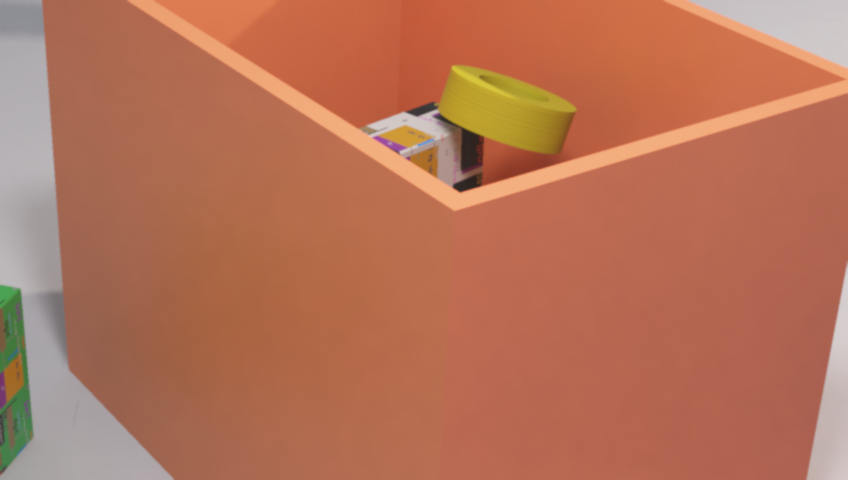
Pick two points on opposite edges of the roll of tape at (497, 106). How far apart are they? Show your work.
Real size: about 5.5 cm
Opposite edges: (445, 89), (568, 131)
Size in the image = sqrt((568 - 445)^2 + (131 - 89)^2) = 130 px
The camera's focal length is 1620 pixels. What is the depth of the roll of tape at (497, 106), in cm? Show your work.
Distance from the camera = focal length * real size / size in the image = 1620 * 5.5 / 130 = 68.5 cm
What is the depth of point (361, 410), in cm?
57.5
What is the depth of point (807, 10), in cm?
132.7
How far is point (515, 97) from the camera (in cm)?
67.2
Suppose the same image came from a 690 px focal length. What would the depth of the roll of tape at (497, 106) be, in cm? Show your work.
Distance from the camera = focal length * real size / size in the image = 690 * 5.5 / 130 = 29.2 cm
